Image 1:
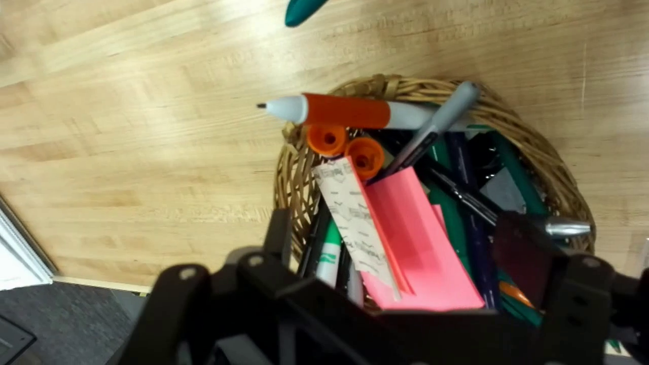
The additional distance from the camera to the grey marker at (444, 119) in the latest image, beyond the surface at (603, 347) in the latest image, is 8.7 centimeters.
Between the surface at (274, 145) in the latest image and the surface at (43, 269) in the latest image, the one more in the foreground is the surface at (274, 145) in the latest image.
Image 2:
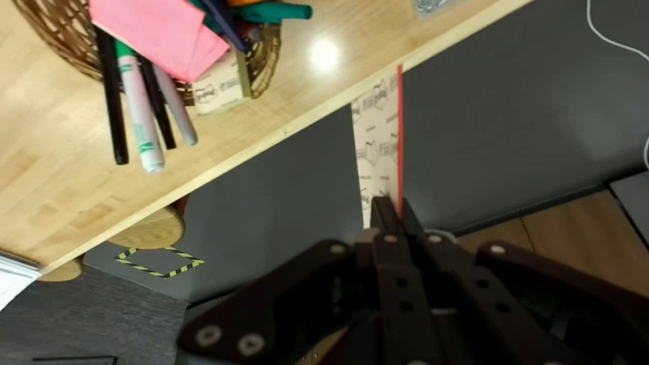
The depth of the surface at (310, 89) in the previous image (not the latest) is 31.9 centimeters.
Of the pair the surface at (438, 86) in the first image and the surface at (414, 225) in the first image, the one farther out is the surface at (414, 225) in the first image.
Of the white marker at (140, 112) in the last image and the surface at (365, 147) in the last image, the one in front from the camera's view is the surface at (365, 147) in the last image.
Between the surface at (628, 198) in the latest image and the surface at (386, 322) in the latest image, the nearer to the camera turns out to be the surface at (386, 322) in the latest image.
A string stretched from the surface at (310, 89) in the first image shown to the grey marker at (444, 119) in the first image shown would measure 17.7 centimeters.
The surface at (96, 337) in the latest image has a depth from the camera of 436.1 centimeters.
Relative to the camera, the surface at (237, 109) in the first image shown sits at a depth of 35.9 centimeters.
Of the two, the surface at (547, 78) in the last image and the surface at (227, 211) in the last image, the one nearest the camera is the surface at (547, 78) in the last image.
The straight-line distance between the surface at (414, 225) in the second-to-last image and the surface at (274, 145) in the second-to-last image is 20.5 centimeters.
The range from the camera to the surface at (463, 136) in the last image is 189.8 centimeters.
